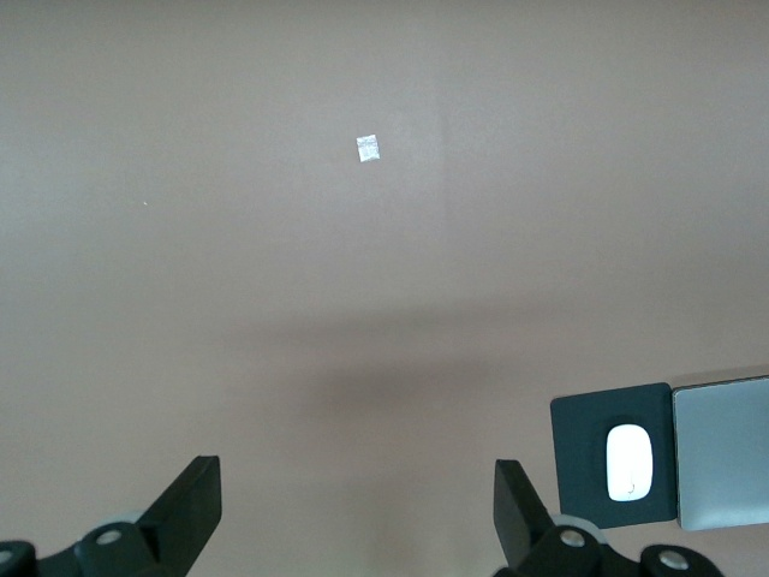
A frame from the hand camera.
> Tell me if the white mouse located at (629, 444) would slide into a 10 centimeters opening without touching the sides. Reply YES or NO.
YES
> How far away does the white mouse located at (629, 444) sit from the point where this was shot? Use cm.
62.2 centimeters
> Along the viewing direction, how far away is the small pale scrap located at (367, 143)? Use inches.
22.7 inches
